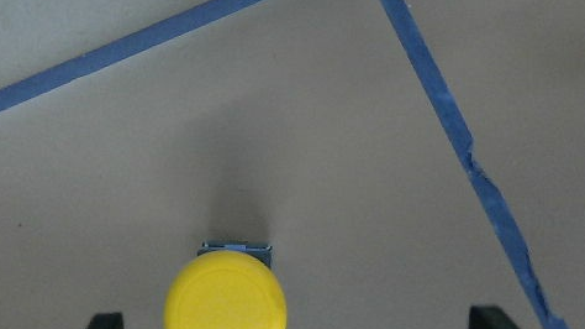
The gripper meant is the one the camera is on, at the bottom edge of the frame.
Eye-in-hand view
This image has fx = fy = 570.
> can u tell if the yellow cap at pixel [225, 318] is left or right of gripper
left
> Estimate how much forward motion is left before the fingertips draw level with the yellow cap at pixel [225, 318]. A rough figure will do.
~2 cm
